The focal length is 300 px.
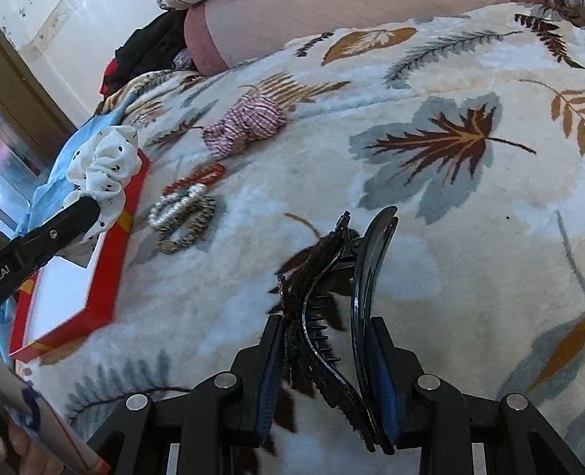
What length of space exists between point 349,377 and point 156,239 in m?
0.233

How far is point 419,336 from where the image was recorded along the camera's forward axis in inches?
5.27

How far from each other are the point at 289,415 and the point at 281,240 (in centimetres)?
11.8

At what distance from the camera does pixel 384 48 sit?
337 mm

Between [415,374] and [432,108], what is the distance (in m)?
0.242

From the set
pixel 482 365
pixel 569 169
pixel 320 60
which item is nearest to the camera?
pixel 482 365

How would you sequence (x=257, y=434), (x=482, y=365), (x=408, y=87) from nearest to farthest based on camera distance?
(x=257, y=434), (x=482, y=365), (x=408, y=87)

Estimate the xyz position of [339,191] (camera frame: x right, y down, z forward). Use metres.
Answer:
(0.034, -0.034, 0.216)

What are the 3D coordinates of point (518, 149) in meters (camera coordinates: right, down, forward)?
(0.167, -0.069, 0.170)

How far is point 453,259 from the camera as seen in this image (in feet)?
0.491

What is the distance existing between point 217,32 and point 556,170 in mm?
664

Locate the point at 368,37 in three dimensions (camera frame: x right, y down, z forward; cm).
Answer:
(11.0, -31.3, 37.9)

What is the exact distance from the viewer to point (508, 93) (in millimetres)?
203

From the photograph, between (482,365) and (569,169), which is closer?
(482,365)

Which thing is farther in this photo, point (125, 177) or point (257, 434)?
point (125, 177)

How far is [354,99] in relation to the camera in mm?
283

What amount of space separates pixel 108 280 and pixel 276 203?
18.0cm

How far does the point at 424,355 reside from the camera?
0.418 ft

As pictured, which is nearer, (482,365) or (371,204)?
(482,365)

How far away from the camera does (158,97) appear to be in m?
0.603

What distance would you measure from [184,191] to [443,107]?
0.888 feet

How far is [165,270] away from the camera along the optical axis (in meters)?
0.246

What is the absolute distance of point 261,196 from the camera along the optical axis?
0.251 meters
